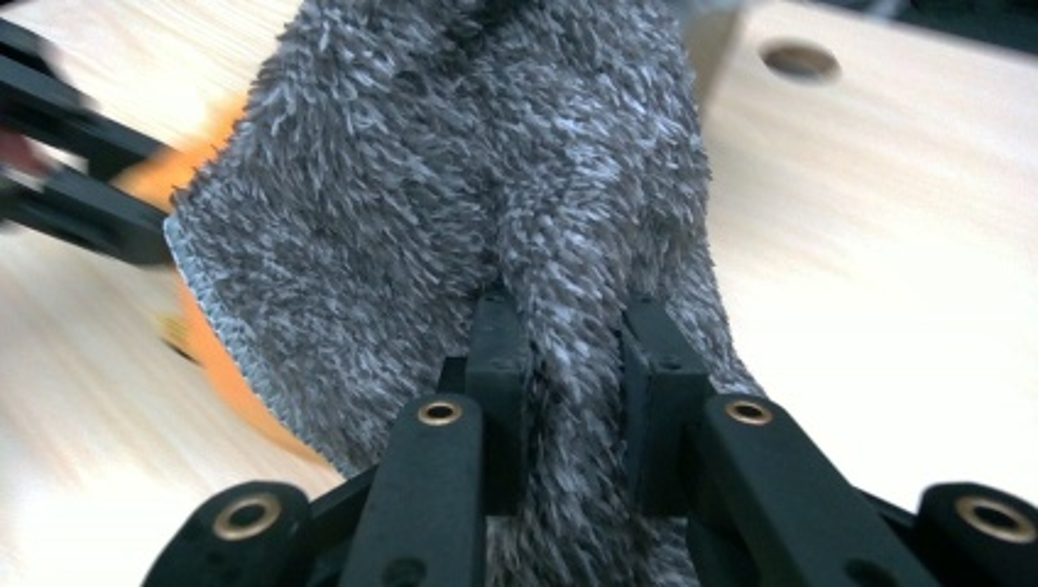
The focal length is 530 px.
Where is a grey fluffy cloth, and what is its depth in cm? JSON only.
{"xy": [463, 152], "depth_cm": 10.2}
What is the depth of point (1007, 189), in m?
0.278
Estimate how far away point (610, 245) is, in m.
0.091
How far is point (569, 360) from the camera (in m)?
0.084
